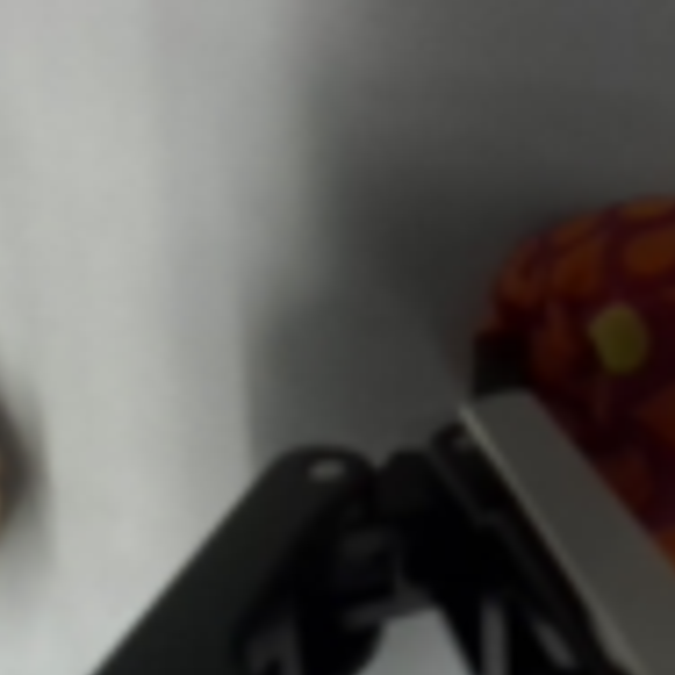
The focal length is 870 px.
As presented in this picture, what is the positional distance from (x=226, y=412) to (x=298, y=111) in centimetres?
6.4

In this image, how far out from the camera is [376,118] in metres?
0.164

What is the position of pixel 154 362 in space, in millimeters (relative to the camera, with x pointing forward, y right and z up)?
(186, -36, -5)

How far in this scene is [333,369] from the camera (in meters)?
0.183

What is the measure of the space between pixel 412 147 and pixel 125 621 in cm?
12.2

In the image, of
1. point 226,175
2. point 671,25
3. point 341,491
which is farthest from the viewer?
point 226,175

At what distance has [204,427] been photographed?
0.190 m

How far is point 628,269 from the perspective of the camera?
0.127 meters

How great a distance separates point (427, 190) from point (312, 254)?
0.026 m

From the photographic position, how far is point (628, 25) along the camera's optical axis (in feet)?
0.501

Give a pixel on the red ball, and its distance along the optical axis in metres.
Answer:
(671,376), 0.122 metres

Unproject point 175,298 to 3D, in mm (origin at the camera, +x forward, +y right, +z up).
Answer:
(181, -31, 8)

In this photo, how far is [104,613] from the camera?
8.18 inches

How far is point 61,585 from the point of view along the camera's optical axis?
8.12 inches

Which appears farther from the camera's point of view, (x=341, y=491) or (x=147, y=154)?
(x=147, y=154)

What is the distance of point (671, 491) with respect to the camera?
126 millimetres

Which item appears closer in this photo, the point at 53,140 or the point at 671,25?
the point at 671,25

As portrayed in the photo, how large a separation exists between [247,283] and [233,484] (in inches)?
1.75
